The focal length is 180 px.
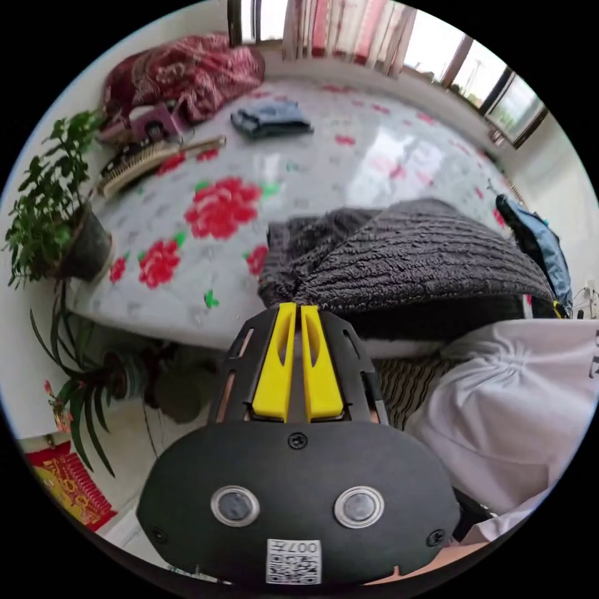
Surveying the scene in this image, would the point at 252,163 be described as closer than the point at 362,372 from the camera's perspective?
No

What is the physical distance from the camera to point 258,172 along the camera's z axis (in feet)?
1.087

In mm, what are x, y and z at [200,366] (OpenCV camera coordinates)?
(-591, 363, 894)

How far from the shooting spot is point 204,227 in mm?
295

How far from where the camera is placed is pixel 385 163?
1.232 ft

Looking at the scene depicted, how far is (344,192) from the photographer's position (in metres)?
0.332

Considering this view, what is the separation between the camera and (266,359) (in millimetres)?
80

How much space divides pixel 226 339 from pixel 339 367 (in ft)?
0.754

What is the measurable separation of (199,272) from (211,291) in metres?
0.046

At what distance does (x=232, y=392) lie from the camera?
0.065 metres

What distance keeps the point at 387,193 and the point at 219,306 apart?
440 millimetres

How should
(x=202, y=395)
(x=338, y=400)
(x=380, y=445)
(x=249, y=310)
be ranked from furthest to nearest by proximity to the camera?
(x=202, y=395), (x=249, y=310), (x=338, y=400), (x=380, y=445)

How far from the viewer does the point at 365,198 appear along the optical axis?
33.1cm

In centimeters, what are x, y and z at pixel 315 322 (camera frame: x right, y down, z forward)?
(0.8, 1.0, 10.3)

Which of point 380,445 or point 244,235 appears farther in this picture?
point 244,235

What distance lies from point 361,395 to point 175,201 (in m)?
0.491

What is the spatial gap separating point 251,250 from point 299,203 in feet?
0.458

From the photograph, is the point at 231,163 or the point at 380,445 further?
the point at 231,163

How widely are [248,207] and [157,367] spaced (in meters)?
0.920

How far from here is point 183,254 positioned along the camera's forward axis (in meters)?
0.281

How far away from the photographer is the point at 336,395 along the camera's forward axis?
6.5 cm

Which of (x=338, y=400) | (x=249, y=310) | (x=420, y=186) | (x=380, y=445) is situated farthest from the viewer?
(x=420, y=186)

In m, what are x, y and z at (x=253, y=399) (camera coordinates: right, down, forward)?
(-0.019, 0.038, 0.063)
